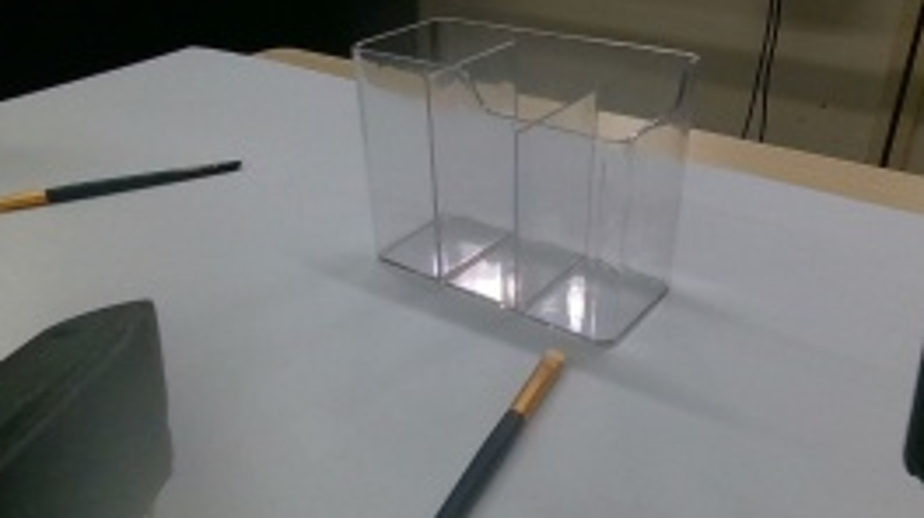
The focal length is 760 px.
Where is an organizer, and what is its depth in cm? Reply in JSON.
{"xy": [523, 124], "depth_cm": 27.1}
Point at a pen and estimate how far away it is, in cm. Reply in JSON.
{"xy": [117, 183], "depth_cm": 43.5}
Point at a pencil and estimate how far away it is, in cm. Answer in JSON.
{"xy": [495, 449], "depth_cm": 24.4}
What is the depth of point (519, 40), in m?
0.32
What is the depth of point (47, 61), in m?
1.12
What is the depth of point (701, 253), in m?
0.35
